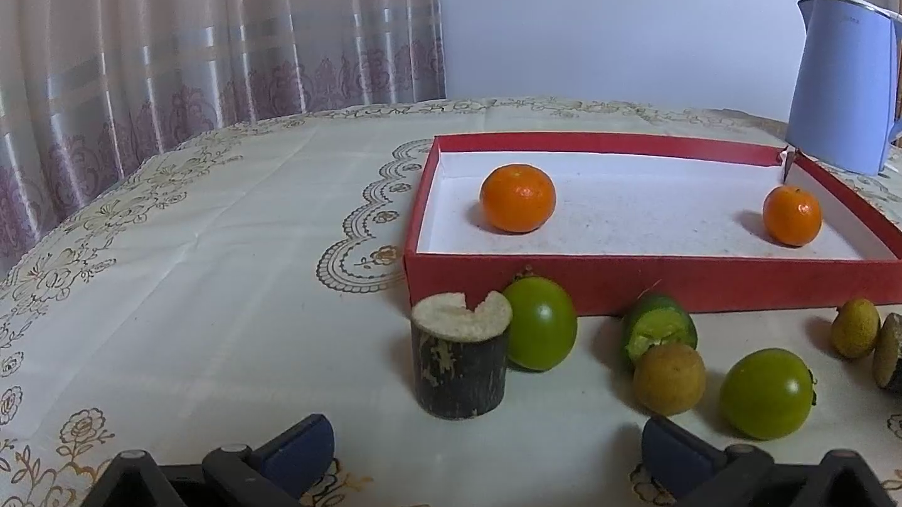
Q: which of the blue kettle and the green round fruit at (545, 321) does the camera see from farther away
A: blue kettle
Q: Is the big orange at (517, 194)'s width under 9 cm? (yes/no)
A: Yes
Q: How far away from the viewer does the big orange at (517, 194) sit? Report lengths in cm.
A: 25.3
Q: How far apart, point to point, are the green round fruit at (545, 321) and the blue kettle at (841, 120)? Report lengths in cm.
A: 53.4
